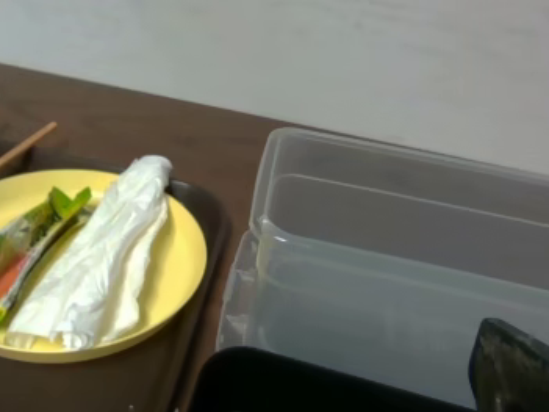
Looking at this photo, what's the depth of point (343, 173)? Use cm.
36.2 centimeters or so.
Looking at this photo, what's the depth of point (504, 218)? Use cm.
Somewhere near 37.0 centimeters.
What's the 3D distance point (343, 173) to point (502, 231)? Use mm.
About 119 millimeters, straight-line.
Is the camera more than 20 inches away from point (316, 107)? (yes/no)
Yes
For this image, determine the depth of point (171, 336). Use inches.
It's about 12.2 inches away.
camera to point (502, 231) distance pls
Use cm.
That's 37.6 centimeters.
